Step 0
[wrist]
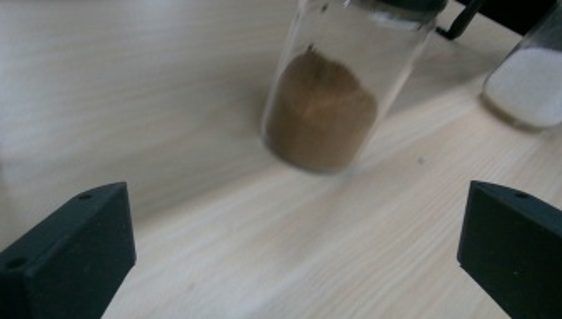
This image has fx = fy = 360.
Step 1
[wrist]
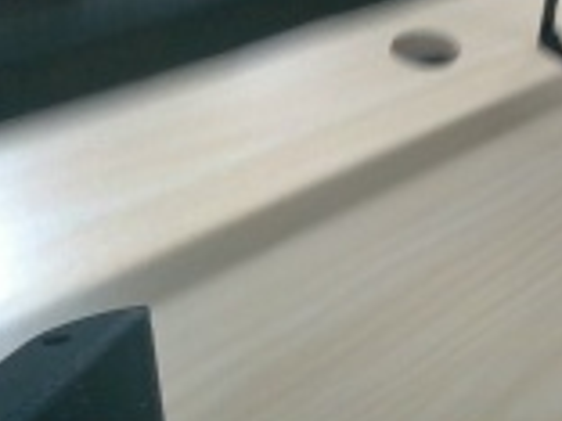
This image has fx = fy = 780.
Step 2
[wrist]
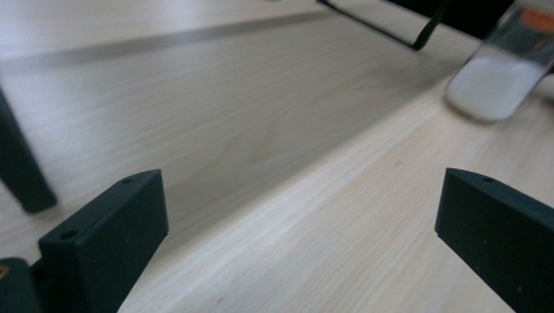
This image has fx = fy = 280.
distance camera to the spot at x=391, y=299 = 158 mm.
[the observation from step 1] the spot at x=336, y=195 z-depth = 454 mm.
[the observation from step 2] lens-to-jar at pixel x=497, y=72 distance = 290 mm.
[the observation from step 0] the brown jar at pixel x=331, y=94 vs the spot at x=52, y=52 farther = The spot at x=52, y=52.
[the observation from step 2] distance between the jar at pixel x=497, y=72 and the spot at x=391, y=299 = 268 mm.
